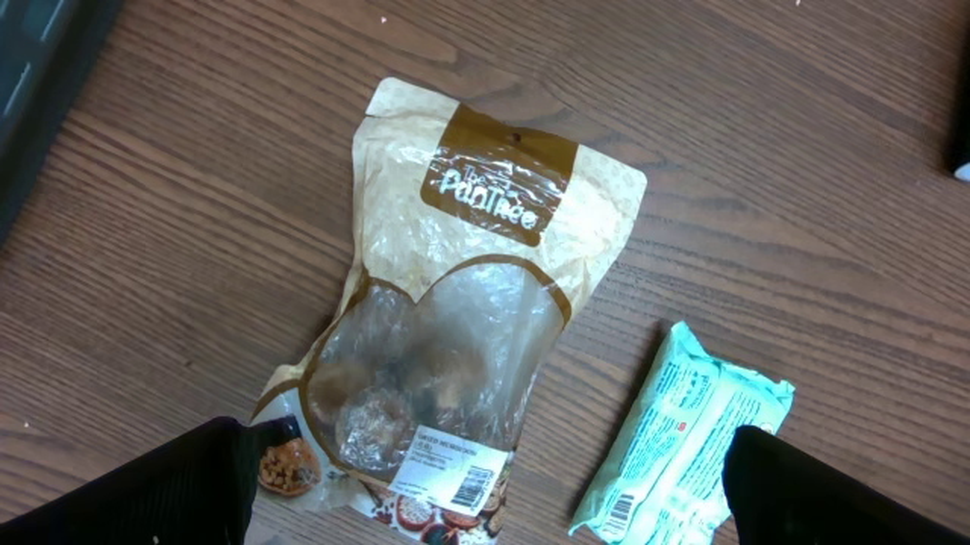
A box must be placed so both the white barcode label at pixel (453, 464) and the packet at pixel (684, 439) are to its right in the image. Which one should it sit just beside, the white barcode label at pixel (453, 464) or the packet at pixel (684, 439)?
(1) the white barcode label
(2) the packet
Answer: (1)
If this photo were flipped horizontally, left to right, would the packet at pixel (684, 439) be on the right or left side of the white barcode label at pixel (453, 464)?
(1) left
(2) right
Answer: (1)
